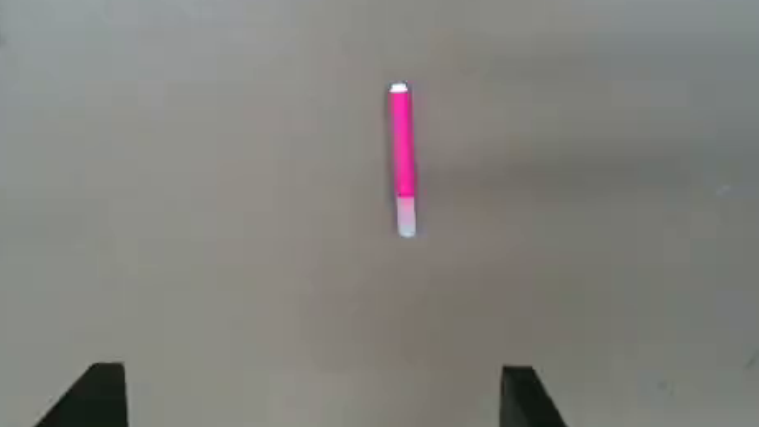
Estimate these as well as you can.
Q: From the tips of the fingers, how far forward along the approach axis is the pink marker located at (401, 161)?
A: Approximately 39.5 cm.
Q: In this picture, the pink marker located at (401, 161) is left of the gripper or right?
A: My answer: right.
